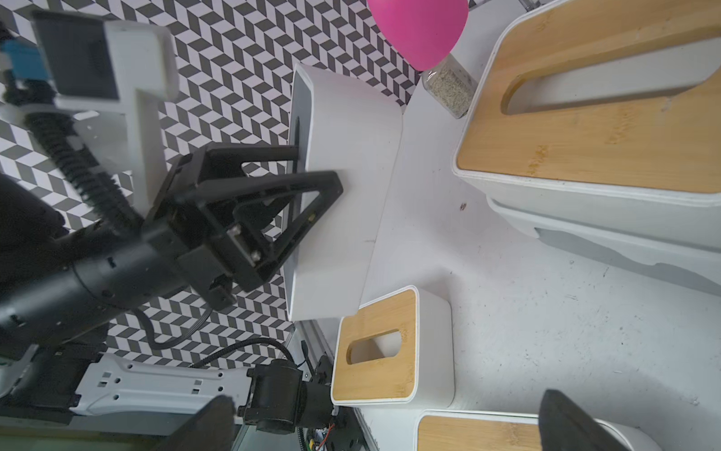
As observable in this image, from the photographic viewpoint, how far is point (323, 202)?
0.627 feet

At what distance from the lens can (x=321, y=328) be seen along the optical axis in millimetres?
622

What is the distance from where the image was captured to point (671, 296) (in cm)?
21.3

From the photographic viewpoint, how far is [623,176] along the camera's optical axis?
14.0cm

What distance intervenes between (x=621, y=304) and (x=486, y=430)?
0.138 metres

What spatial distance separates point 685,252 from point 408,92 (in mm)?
672

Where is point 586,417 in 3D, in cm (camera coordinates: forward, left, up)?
(7.1, -5.4, -4.3)

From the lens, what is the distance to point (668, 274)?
0.207 m

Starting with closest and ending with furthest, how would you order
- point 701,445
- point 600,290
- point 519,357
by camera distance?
point 701,445 < point 600,290 < point 519,357

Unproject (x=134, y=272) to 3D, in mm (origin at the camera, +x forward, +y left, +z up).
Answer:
(171, 128, -25)

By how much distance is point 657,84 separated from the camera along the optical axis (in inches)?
5.76

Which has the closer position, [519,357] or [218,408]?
[218,408]

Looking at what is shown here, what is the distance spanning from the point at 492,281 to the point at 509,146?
0.175 m

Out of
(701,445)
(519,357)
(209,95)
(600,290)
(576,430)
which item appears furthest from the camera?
(209,95)

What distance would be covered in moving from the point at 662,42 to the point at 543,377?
0.762 ft

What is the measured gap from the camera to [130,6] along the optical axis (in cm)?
50.0

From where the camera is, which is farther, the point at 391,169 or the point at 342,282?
the point at 342,282

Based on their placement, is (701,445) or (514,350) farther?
(514,350)

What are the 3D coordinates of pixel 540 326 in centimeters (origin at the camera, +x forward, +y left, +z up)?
(27.5, -16.4, -8.6)

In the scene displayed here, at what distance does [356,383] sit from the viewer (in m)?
0.379

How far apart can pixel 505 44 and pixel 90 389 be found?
562mm

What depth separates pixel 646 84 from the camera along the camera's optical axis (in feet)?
0.493

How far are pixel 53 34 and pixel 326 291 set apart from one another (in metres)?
0.193
